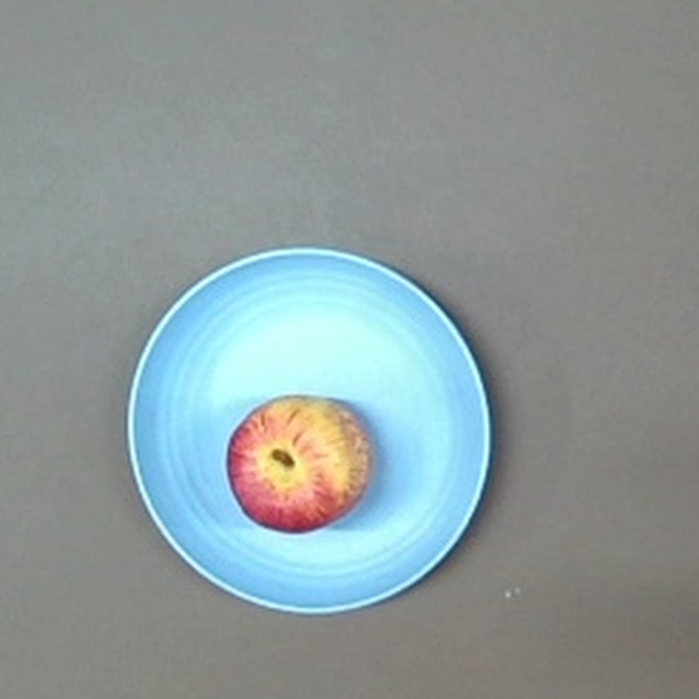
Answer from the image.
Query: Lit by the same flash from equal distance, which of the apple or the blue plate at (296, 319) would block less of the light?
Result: the apple
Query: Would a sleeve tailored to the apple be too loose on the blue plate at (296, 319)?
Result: no
